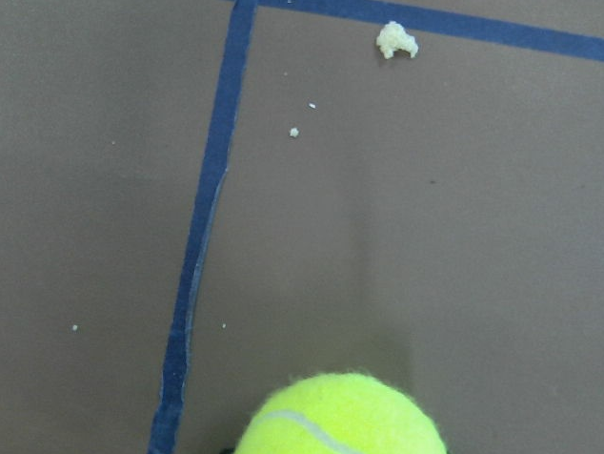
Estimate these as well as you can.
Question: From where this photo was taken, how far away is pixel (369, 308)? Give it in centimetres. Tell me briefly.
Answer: Measured from the camera, pixel (369, 308) is 16.9 cm away.

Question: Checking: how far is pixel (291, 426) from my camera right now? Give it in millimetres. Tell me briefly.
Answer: Pixel (291, 426) sits 129 mm from the camera.

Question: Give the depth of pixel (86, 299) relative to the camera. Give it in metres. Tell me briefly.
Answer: From the viewpoint of this photo, pixel (86, 299) is 0.169 m away.

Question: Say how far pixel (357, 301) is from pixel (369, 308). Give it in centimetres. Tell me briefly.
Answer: The distance separating pixel (357, 301) and pixel (369, 308) is roughly 0.5 cm.

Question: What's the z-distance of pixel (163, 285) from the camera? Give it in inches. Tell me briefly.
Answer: Measured from the camera, pixel (163, 285) is 6.7 in away.

